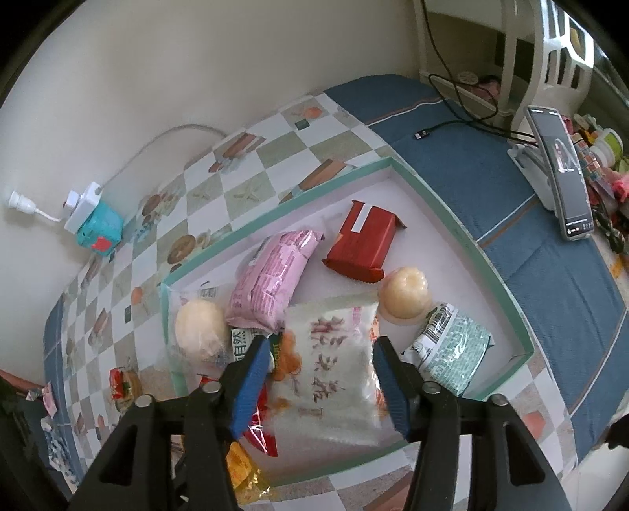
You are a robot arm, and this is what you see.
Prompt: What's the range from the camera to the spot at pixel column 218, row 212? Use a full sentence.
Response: The distance between the camera and the spot at pixel column 218, row 212 comes out to 29.3 centimeters.

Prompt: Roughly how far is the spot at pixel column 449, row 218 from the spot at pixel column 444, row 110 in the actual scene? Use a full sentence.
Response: The actual distance between the spot at pixel column 449, row 218 and the spot at pixel column 444, row 110 is close to 24.9 centimeters.

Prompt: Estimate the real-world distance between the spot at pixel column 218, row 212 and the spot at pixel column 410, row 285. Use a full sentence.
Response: The straight-line distance between the spot at pixel column 218, row 212 and the spot at pixel column 410, row 285 is 25.4 centimeters.

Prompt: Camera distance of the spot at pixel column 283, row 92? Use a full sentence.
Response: The estimated depth of the spot at pixel column 283, row 92 from the camera is 34.9 centimeters.

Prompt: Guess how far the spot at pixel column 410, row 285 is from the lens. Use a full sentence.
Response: As far as I can tell, the spot at pixel column 410, row 285 is 16.2 centimeters from the camera.

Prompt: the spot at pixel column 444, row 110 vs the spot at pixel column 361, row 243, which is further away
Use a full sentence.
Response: Comparing how far the spot at pixel column 444, row 110 and the spot at pixel column 361, row 243 are from the camera, the farther is the spot at pixel column 444, row 110.

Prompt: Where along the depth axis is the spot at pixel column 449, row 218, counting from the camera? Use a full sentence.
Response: The distance between the camera and the spot at pixel column 449, row 218 comes out to 18.6 centimeters.

